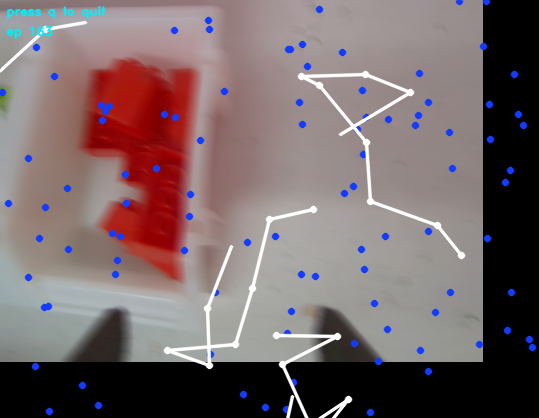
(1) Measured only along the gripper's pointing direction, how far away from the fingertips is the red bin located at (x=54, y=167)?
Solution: 12.8 cm
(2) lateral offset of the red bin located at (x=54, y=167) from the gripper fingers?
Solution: 10.9 cm to the left
